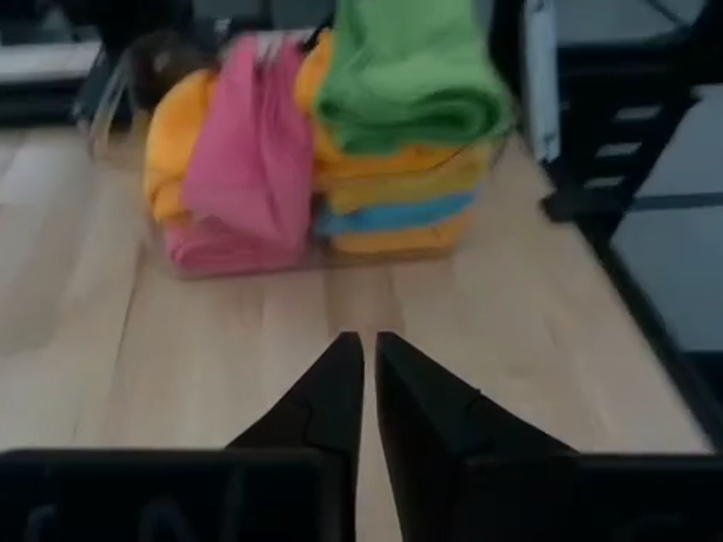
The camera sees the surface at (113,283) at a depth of 337mm.
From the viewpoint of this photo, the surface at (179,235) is 327mm away.
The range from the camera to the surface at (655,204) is 1655mm.
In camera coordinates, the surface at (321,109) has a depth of 295mm.
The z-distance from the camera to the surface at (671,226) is 1578mm.
